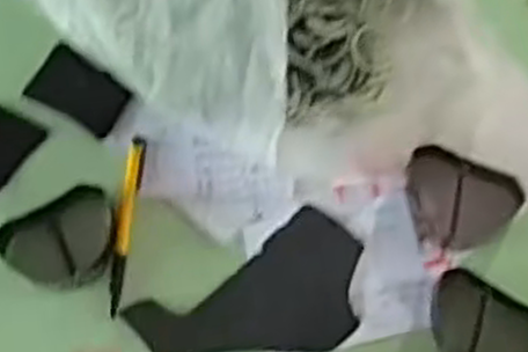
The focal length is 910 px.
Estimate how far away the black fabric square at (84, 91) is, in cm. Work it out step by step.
Edges: (40, 65), (120, 120)
True size across the view ≈ 7.7 cm
Size in pixels = √((120 − 40)² + (120 − 65)²) = 97 px
Distance from the camera = focal length × true size / size in pixels = 910 × 7.7 / 97 = 72.2 cm
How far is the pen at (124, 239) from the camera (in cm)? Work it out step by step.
Edges: (140, 138), (110, 315)
True size across the view ≈ 13.3 cm
Size in pixels = √((140 − 110)² + (315 − 138)²) = 180 px
Distance from the camera = focal length × true size / size in pixels = 910 × 13.3 / 180 = 67.2 cm
